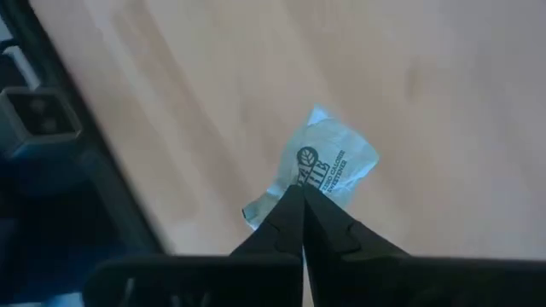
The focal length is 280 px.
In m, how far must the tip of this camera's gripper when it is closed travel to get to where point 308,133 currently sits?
0.034

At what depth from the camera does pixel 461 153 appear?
0.188 metres

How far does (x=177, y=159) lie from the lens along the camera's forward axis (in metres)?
0.225

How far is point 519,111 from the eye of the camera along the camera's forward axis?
178 mm

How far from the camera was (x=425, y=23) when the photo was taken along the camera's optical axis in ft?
0.594

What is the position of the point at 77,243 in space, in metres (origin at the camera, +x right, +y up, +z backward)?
(-0.181, -0.083, -0.253)

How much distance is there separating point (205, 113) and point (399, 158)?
0.487 ft

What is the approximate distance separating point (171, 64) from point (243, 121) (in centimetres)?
7.3

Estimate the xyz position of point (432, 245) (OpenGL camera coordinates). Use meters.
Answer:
(0.116, -0.066, -0.199)

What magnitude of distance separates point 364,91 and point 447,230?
0.116m

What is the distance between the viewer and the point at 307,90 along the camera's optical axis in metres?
0.200

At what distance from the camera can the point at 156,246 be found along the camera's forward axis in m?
0.239

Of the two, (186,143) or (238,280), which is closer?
(238,280)

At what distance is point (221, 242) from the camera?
0.228 meters

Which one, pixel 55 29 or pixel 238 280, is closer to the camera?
pixel 238 280

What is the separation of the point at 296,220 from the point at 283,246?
0.014 metres

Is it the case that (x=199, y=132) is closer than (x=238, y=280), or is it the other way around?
(x=238, y=280)

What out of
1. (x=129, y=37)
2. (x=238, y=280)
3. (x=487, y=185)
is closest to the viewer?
(x=238, y=280)

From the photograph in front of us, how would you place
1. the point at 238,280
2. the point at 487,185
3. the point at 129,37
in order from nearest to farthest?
1. the point at 238,280
2. the point at 487,185
3. the point at 129,37

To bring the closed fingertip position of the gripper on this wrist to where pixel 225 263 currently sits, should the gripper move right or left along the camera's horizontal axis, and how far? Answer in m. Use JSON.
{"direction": "left", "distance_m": 0.016}

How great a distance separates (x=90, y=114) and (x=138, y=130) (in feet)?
0.153

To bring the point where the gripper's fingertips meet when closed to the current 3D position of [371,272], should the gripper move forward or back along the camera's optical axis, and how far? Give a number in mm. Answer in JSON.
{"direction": "back", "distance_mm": 64}

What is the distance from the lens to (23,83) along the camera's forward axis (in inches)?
8.67

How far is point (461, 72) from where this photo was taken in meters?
0.181

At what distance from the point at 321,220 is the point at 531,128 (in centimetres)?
19.0

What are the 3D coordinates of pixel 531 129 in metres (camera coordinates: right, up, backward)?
(0.169, 0.016, -0.178)

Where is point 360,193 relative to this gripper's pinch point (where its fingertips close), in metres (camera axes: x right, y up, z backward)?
(0.054, -0.010, -0.094)
